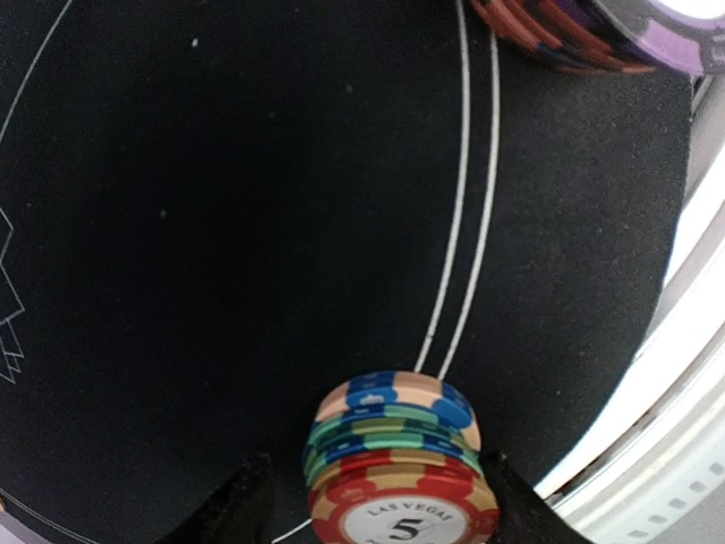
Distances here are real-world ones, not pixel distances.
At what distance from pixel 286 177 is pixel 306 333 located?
3.2 centimetres

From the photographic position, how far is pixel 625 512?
104 mm

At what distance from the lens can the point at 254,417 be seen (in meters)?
0.088

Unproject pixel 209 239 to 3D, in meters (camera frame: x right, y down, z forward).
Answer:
(-0.032, -0.009, 0.070)

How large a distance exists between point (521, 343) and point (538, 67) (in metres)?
0.055

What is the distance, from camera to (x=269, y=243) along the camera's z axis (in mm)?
70

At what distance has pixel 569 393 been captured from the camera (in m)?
0.081

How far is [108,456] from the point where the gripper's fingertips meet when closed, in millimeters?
96

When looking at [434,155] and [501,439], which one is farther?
[501,439]

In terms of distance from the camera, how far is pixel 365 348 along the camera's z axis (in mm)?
78

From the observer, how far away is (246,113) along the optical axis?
2.38 inches

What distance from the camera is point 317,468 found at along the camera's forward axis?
0.071 metres

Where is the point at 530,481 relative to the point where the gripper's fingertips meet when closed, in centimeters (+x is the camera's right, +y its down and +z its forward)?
(4.4, 0.5, 0.0)

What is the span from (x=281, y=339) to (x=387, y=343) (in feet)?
0.073

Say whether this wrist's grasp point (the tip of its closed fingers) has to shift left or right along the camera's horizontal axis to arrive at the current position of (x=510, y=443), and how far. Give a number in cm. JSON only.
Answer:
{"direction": "right", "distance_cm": 3.4}

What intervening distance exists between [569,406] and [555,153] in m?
0.060

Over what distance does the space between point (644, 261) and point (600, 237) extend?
13 mm

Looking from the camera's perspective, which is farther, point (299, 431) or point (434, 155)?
point (299, 431)

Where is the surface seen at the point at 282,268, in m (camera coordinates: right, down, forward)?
(-0.017, -0.003, 0.072)

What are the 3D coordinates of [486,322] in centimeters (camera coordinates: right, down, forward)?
(2.3, 0.8, 7.4)

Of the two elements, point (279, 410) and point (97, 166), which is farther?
point (279, 410)

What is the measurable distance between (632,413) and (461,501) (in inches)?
2.40

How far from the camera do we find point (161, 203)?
2.66 inches

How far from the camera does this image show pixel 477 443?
0.080 m

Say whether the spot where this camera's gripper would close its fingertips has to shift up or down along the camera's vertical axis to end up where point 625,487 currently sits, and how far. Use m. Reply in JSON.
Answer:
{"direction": "down", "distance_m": 0.019}
